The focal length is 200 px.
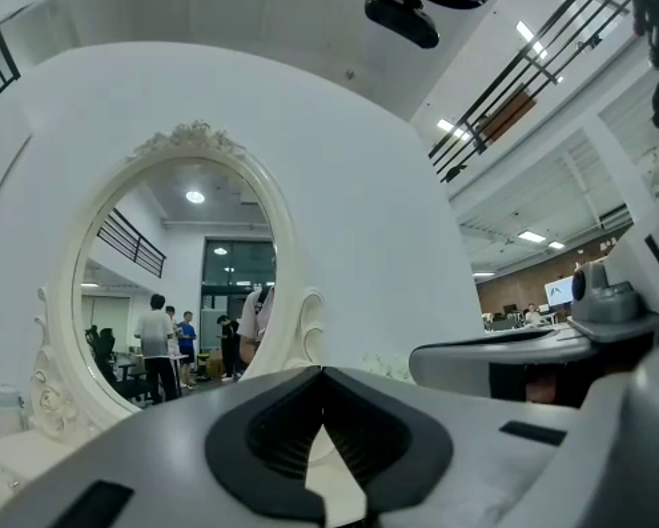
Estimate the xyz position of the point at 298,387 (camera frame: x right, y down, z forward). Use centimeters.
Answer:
(-1.4, 5.8, 8.5)

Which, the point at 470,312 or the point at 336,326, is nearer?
the point at 336,326

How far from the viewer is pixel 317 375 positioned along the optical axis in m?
0.098

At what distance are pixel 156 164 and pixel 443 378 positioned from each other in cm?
65.0

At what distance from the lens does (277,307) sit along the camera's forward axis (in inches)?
13.24

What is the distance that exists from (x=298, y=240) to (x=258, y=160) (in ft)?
0.714

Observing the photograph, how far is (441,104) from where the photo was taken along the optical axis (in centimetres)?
359.6

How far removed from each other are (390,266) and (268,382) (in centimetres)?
46.3

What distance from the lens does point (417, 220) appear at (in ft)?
2.030

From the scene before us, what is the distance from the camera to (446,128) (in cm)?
414.5

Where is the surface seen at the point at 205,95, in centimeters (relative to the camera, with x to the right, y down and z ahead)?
(-42.7, -60.0, 51.3)

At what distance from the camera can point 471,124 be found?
2543mm

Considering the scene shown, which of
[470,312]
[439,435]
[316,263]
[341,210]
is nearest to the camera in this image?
[439,435]

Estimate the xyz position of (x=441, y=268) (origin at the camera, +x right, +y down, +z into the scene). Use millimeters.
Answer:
(349, 13, 585)

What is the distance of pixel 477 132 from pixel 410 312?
3.667m

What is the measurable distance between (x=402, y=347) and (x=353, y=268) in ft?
0.720

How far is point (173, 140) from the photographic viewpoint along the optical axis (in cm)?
36.2

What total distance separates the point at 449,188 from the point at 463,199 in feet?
1.097

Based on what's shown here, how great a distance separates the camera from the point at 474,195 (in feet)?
8.250

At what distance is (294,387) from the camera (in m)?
0.083

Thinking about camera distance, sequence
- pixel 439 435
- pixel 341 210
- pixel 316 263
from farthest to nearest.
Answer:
1. pixel 341 210
2. pixel 316 263
3. pixel 439 435

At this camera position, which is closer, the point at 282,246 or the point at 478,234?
the point at 282,246

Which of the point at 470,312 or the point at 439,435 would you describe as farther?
the point at 470,312
